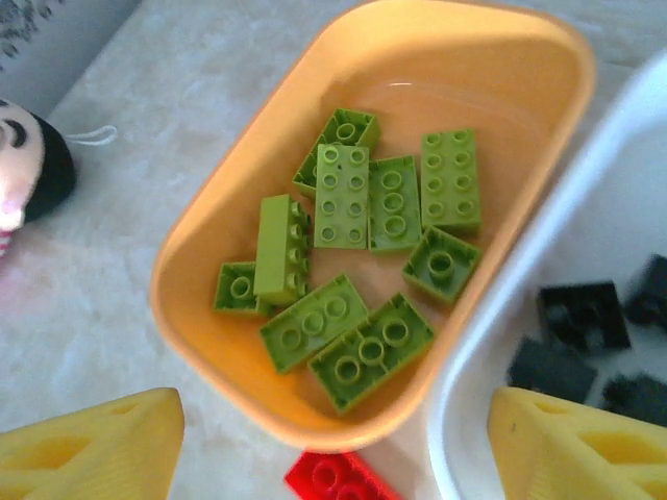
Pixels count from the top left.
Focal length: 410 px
the orange-yellow bin seen at column 490, row 73 offset left or right of the jaws	3.8 inches to the right
forward TCP travel left to the orange-yellow bin seen at column 490, row 73	8.0 inches
Own-frame vertical fingertip shift toward the orange-yellow bin seen at column 490, row 73	up
